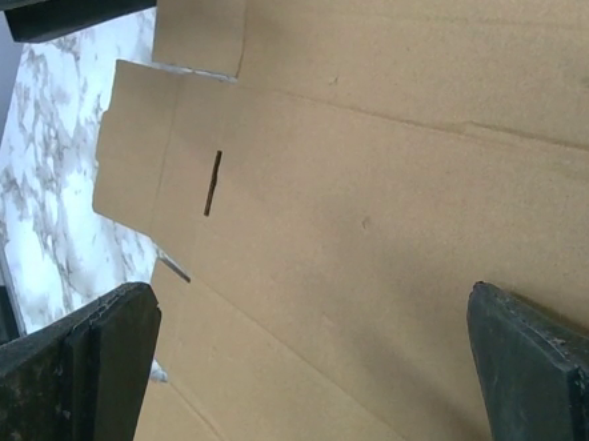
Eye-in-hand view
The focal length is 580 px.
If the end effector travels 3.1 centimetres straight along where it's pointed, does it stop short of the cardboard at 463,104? yes
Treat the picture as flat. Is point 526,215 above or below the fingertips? above
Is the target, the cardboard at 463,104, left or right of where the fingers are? right
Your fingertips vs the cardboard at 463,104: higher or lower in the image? lower
